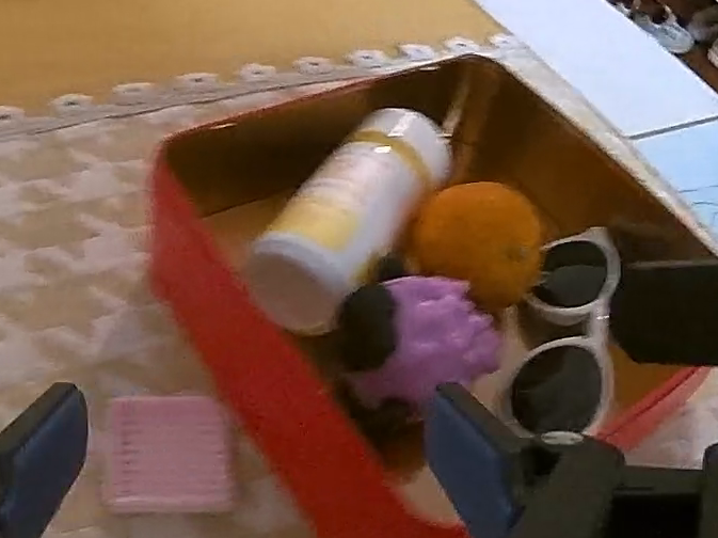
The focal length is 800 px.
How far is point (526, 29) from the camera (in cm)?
52.1
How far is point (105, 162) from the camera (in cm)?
38.1
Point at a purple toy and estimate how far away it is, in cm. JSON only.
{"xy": [435, 342], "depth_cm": 26.3}
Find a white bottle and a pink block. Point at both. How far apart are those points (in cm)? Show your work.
White bottle: pixel (350, 223), depth: about 29.6 cm
Pink block: pixel (169, 456), depth: about 27.0 cm
Offset in the image plane: about 10.4 cm
Depth offset = 29.6 - 27.0 = 2.6 cm
Straight-line distance = sqrt(offset in the image plane^2 + depth offset^2) = sqrt(10.4^2 + 2.6^2) = 10.7 cm
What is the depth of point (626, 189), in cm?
32.2
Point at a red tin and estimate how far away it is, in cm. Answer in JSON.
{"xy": [266, 359], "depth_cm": 24.9}
